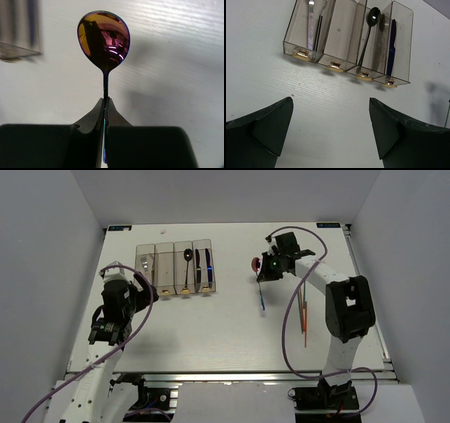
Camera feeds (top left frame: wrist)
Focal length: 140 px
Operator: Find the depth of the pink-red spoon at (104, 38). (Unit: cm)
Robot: The z-distance from the camera to the pink-red spoon at (104, 38) is 10.1 cm.
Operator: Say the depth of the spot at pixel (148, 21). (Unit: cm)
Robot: The camera sees the spot at pixel (148, 21) at a depth of 16.3 cm.
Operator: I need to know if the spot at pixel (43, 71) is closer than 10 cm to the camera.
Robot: no
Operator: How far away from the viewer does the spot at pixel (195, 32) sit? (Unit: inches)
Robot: Measured from the camera, the spot at pixel (195, 32) is 5.8 in away.
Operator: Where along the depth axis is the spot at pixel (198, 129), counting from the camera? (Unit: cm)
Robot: The z-distance from the camera to the spot at pixel (198, 129) is 17.7 cm.
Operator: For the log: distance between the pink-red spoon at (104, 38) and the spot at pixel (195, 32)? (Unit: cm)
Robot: From the pink-red spoon at (104, 38) to the spot at pixel (195, 32) it is 11.0 cm.
